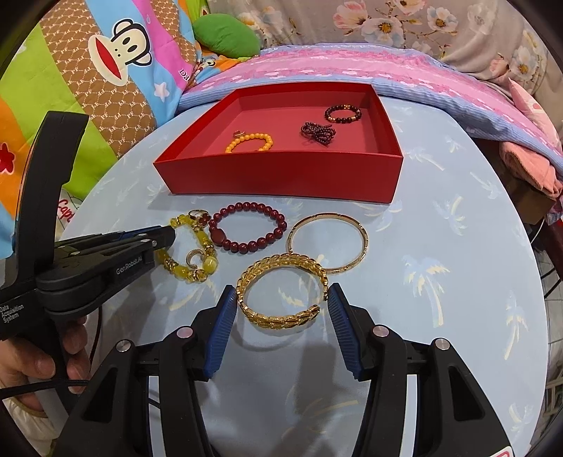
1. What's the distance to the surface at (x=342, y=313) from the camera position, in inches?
Roughly 3.7in.
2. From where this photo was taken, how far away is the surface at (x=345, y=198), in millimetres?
Close to 182mm.
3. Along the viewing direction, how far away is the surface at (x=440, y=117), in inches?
Looks like 11.1in.
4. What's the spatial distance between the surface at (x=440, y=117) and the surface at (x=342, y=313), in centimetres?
Approximately 41.5cm.
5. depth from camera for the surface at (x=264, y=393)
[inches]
Looks like 4.2in.
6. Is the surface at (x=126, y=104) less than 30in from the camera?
yes
